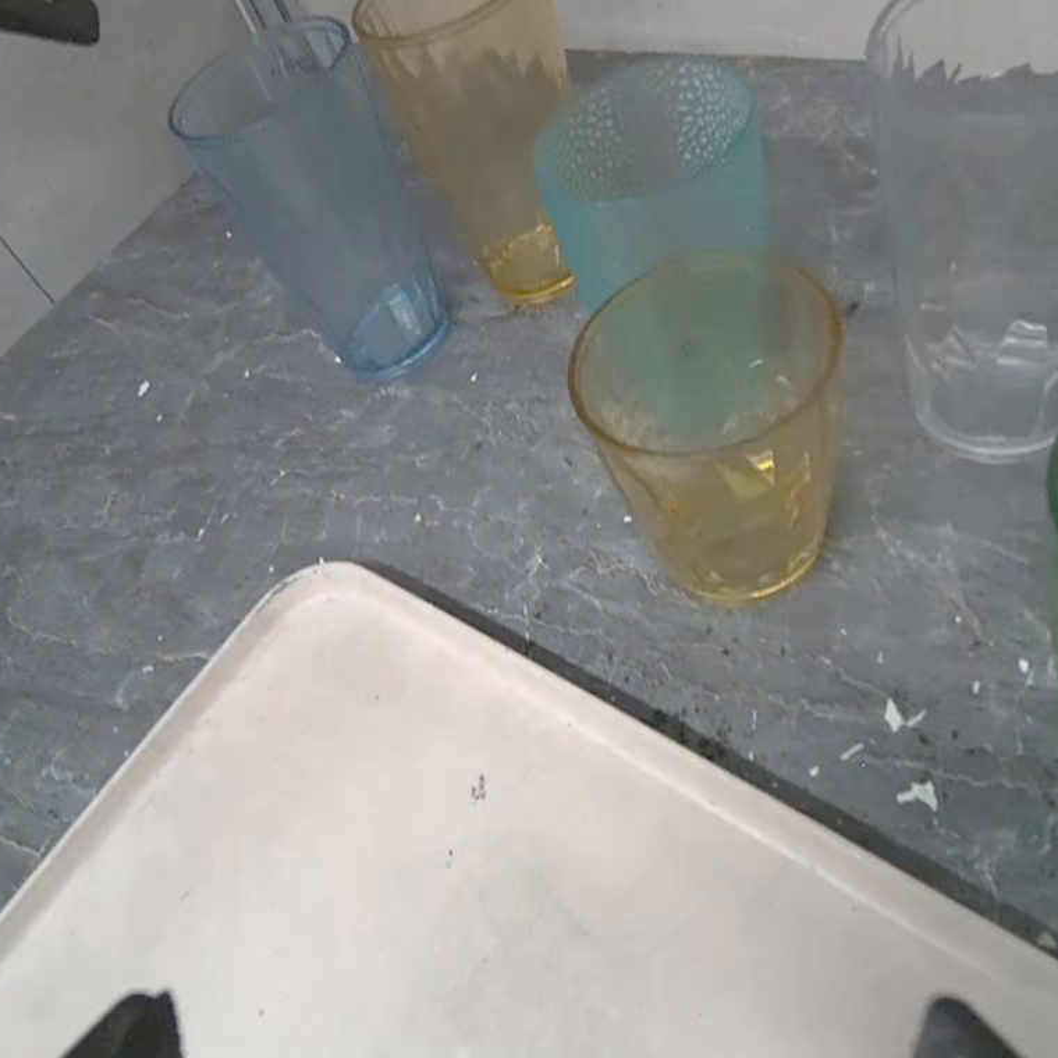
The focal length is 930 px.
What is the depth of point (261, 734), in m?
0.36
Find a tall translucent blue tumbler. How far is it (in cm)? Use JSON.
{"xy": [272, 121], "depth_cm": 36.7}
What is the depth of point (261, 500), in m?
0.45
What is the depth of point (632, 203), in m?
0.30
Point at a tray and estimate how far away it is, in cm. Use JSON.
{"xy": [550, 984], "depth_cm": 27.7}
